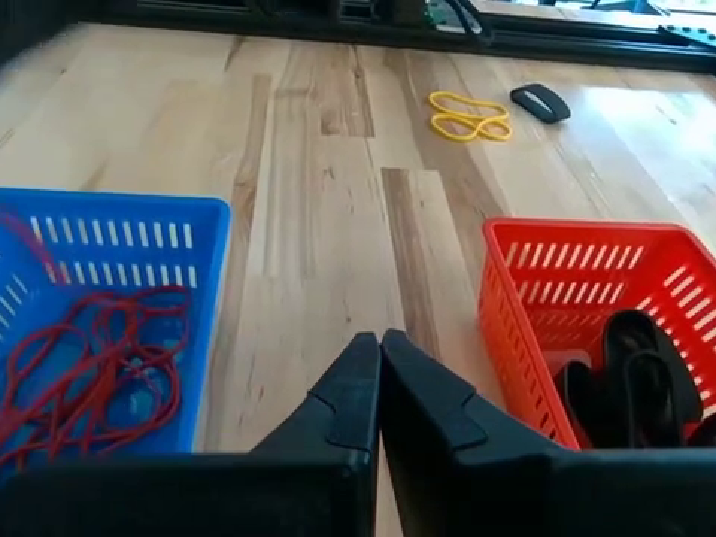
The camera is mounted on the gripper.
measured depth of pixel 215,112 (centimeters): 38.5
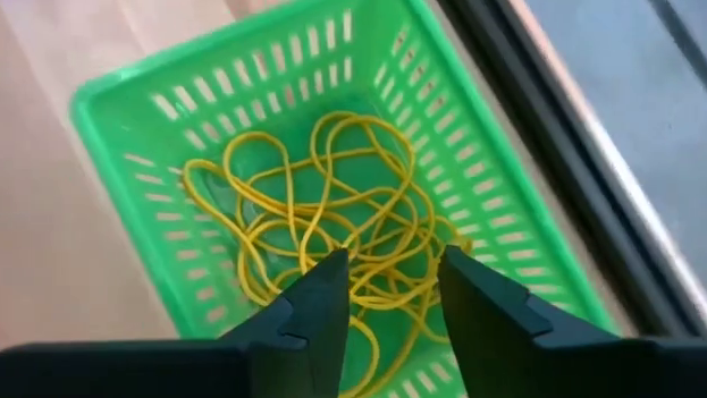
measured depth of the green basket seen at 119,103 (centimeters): 11.1
